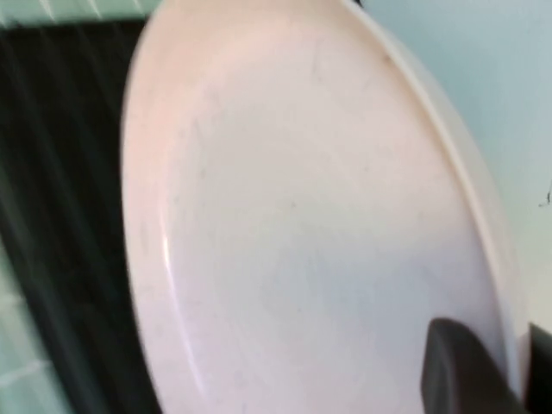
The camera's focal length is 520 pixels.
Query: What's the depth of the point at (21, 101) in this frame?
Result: Around 39.8cm.
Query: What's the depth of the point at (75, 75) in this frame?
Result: Around 42.5cm.
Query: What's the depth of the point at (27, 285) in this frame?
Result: Around 36.7cm.
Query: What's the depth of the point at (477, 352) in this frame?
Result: Around 9.5cm.
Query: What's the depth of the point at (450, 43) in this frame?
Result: Around 34.4cm.
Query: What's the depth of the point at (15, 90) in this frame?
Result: Around 39.8cm.
